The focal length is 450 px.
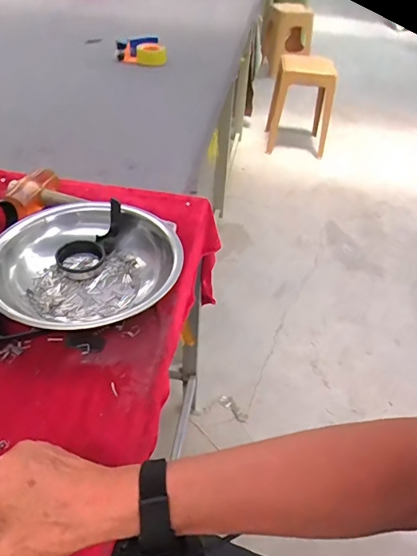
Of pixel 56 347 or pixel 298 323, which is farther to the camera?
pixel 298 323

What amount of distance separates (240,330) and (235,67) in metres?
0.93

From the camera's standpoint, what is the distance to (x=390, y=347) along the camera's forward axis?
168.7 cm

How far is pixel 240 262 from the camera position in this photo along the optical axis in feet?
6.18

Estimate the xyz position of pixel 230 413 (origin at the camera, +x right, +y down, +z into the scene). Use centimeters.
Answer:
(6.7, 41.1, 135.6)

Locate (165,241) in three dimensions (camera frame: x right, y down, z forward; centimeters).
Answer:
(-6.3, -5.3, 65.5)

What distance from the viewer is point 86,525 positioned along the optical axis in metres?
0.32

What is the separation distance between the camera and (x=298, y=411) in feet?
4.60

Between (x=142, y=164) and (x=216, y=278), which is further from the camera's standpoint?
(x=216, y=278)

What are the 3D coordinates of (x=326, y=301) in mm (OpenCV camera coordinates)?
(454, 91, 1720)

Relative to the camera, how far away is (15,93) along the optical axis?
174.5 centimetres

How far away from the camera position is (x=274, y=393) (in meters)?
1.41

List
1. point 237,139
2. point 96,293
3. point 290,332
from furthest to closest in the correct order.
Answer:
point 237,139
point 290,332
point 96,293

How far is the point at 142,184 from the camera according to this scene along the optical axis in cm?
163.6

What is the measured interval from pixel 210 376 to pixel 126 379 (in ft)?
2.91

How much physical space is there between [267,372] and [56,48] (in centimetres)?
134.2

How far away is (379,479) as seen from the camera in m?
0.33

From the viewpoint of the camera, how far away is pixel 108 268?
680mm

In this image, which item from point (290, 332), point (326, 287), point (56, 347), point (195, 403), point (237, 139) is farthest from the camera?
point (237, 139)

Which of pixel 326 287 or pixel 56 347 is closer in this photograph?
pixel 56 347

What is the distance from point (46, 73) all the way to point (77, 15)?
0.24 meters

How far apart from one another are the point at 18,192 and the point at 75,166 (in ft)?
3.75

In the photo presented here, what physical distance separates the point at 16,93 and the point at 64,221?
1.39 meters
